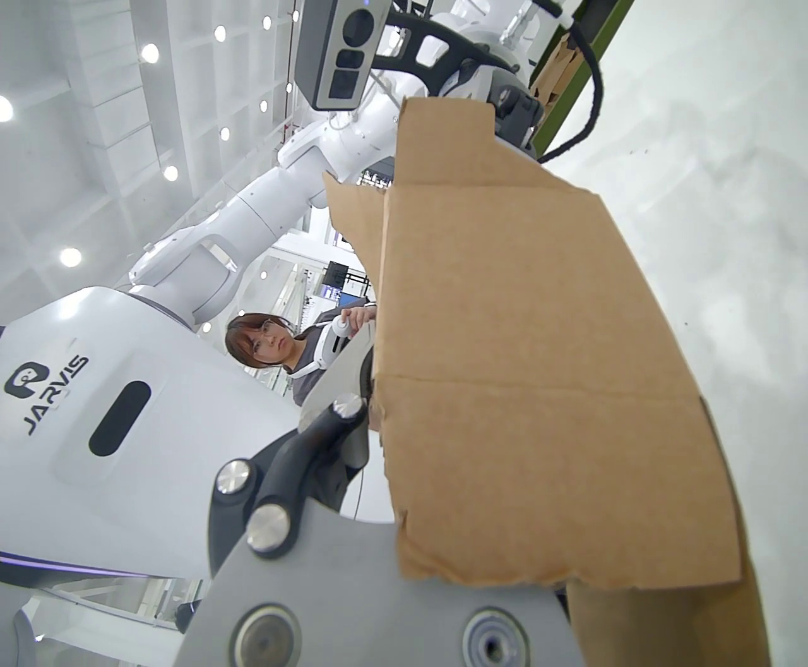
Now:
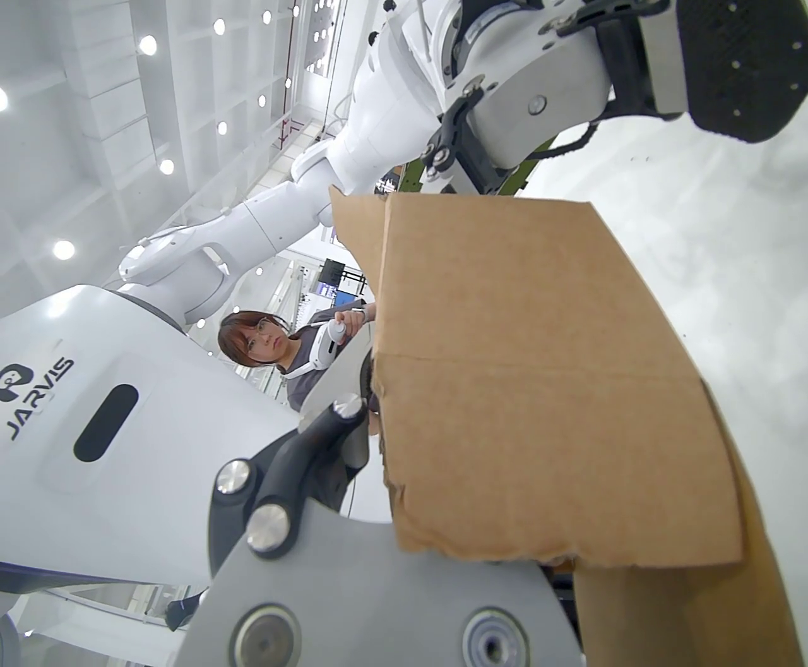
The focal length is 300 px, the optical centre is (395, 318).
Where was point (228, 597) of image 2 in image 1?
on the gripper
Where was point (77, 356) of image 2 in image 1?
[91, 354]
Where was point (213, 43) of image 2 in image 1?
[214, 50]
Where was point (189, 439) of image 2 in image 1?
[200, 434]
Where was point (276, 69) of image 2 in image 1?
[277, 74]
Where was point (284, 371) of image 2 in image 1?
[290, 371]
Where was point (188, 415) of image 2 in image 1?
[199, 411]
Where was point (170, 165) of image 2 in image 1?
[174, 172]
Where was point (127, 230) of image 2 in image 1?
[133, 237]
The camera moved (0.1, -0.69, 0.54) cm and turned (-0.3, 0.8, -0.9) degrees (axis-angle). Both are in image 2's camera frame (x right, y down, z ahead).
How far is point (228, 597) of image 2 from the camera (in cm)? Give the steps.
In image 1: it moves with the camera, so can't triangulate
Depth by eye ≈ 4.7 cm
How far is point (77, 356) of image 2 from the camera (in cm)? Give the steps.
In image 1: (91, 354)
Lens distortion: too large to triangulate
Depth by eye ≈ 24.1 cm
